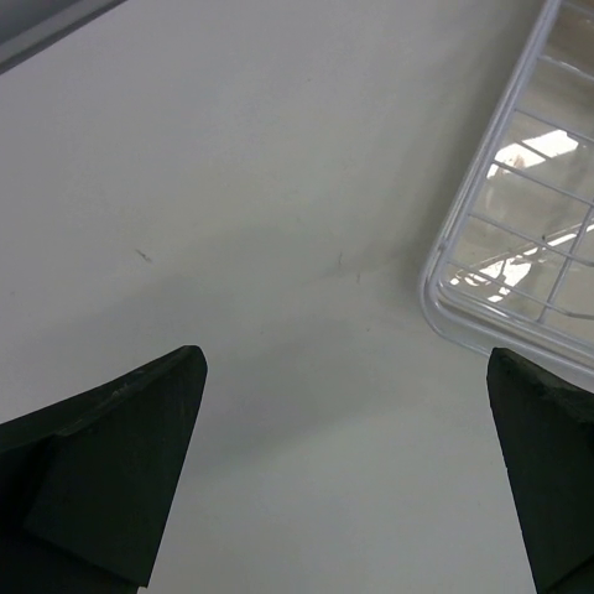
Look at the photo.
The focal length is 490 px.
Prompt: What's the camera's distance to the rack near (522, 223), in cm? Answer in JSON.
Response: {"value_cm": 29.5}

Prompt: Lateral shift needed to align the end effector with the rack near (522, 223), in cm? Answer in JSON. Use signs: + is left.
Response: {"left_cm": -10.4}

